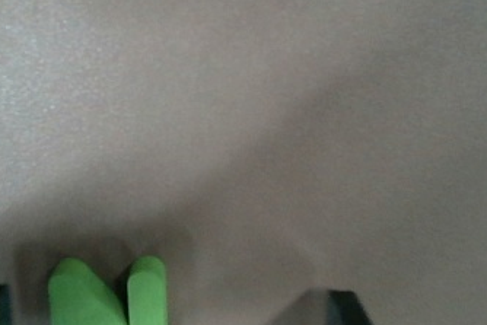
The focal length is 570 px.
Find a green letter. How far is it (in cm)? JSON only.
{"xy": [88, 311], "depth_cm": 14.3}
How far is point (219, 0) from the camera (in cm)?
13.9
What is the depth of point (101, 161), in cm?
14.5
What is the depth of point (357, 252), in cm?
15.1
